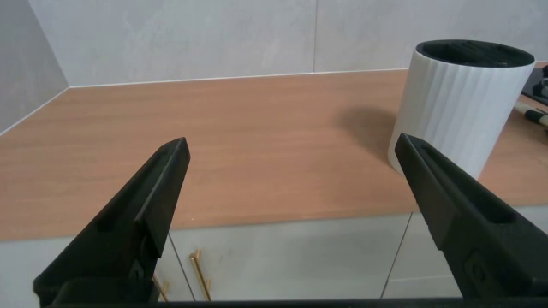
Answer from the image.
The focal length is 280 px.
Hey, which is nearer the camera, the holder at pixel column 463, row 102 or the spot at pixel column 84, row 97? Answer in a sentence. Of the two, the holder at pixel column 463, row 102 and the spot at pixel column 84, row 97, the one nearest the camera is the holder at pixel column 463, row 102.
